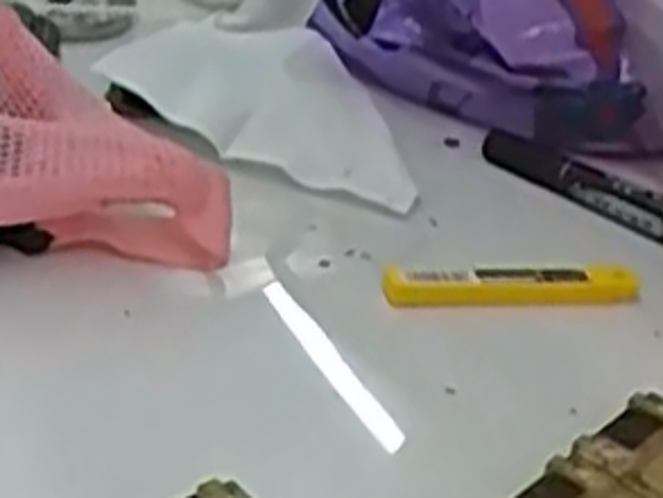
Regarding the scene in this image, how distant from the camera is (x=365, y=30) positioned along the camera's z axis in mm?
666

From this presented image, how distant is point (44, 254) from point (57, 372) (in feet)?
0.25

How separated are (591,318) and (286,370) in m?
0.13

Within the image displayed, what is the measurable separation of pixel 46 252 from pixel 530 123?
0.27m

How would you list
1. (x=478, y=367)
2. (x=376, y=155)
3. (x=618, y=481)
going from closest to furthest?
(x=618, y=481) → (x=478, y=367) → (x=376, y=155)

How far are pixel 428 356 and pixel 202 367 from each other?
88mm

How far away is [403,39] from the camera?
687 millimetres

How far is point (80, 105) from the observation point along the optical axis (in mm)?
566

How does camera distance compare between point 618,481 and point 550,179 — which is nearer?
point 618,481

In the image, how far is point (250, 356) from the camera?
1.535 ft

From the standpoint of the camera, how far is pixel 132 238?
530 mm

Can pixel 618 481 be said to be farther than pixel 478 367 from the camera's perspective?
No

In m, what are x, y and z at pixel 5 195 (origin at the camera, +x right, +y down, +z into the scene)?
(-0.121, -0.020, 0.497)

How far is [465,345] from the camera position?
51.0cm

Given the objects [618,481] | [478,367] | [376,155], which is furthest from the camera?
[376,155]

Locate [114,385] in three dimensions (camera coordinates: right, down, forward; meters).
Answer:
(-0.073, 0.046, 0.454)

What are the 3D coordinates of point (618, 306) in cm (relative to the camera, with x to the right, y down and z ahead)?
(11.2, 2.2, 53.7)

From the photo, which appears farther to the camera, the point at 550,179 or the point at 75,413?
the point at 550,179

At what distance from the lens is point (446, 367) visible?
0.50m

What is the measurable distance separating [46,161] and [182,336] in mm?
91

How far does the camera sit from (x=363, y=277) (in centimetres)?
54.1

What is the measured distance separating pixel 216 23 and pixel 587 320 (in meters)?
0.30

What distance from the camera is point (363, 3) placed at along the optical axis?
67.0 centimetres
